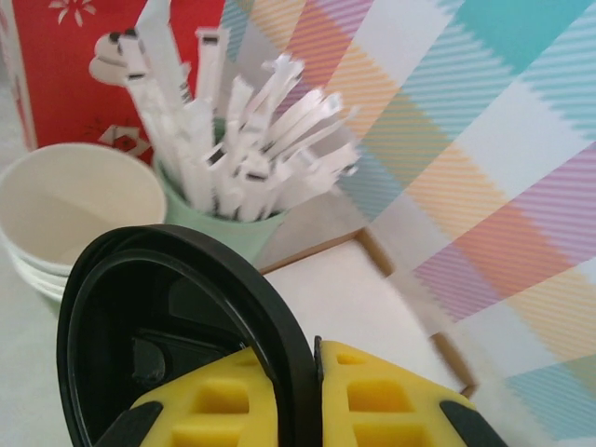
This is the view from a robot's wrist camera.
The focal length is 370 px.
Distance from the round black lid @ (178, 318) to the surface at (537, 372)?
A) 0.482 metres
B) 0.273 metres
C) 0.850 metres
A)
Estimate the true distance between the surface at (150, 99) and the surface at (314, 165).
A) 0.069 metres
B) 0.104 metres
B)
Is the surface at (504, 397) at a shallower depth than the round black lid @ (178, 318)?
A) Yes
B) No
B)
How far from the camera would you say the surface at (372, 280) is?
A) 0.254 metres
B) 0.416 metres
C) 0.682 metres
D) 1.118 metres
B)
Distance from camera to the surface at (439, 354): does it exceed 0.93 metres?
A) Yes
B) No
B)
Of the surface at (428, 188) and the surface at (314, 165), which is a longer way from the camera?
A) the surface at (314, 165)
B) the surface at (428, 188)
B)
